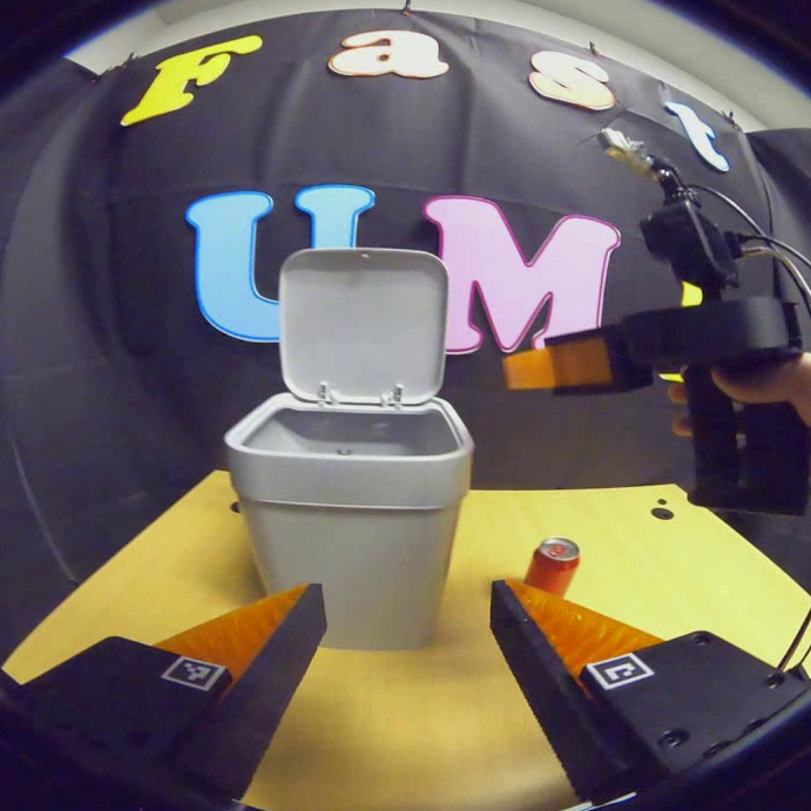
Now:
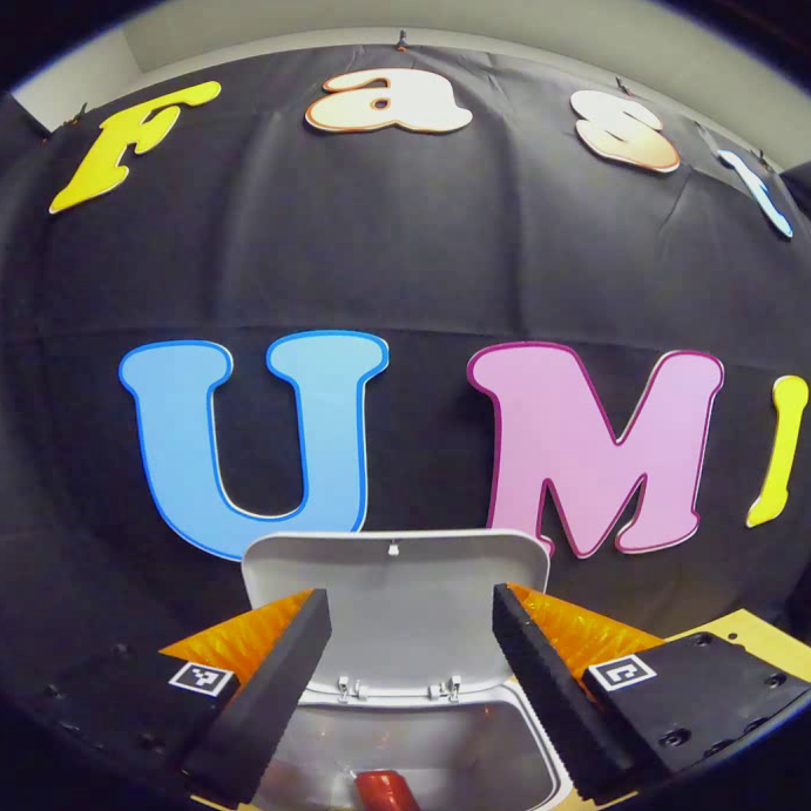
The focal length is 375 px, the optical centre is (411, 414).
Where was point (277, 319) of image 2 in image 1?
[303, 179]
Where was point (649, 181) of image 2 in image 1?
[582, 114]
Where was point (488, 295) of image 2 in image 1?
[442, 169]
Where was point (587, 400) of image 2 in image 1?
[504, 235]
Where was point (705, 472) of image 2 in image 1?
[606, 306]
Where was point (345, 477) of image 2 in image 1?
hidden
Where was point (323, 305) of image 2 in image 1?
[335, 172]
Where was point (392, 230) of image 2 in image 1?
[383, 131]
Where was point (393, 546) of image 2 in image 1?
[365, 254]
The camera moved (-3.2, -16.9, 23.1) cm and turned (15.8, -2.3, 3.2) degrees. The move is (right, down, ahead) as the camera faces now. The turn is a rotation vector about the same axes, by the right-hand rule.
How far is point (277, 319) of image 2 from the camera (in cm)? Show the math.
Match in image 1: (303, 179)
Lens distortion: too large to triangulate
Depth by eye ~ 37.9 cm
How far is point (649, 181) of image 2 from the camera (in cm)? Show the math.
Match in image 1: (582, 114)
Lens distortion: too large to triangulate
Depth by eye ~ 37.8 cm
